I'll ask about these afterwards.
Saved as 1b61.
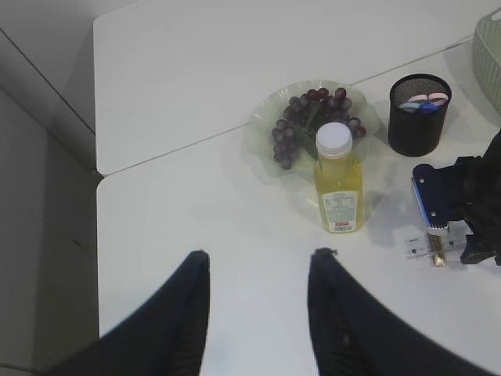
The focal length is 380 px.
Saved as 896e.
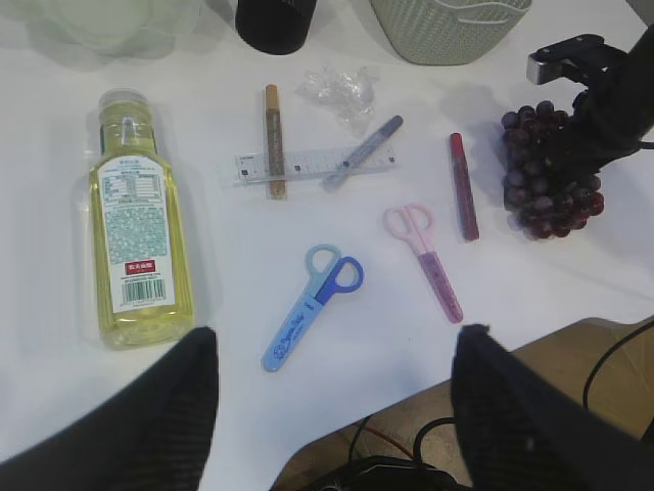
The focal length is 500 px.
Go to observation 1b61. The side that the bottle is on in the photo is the right.
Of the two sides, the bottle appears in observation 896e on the left.
